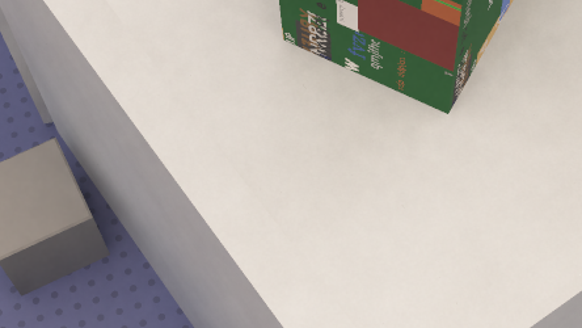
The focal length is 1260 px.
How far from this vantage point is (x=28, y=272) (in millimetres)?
607

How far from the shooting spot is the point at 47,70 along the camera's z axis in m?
0.54

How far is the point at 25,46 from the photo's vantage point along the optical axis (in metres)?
0.56

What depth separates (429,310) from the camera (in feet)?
1.20

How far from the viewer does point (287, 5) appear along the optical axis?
1.276ft

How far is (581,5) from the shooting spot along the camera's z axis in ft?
1.35

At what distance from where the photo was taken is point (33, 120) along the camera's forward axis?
671 millimetres

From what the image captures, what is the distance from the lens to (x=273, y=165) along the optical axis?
390 mm
